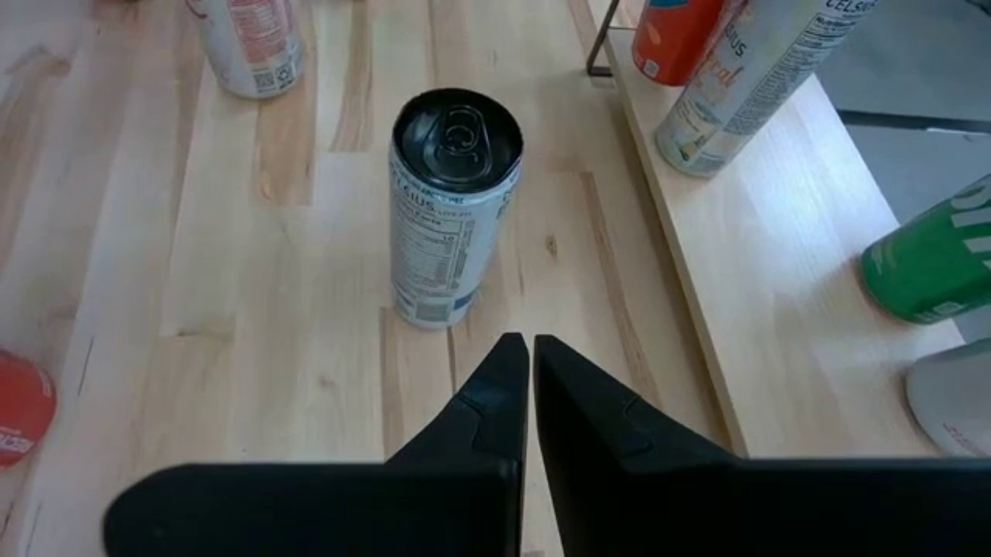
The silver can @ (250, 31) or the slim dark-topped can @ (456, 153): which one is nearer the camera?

the slim dark-topped can

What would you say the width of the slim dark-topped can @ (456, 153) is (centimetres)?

5.0 centimetres

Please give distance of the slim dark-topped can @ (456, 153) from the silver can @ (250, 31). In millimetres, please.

231 millimetres

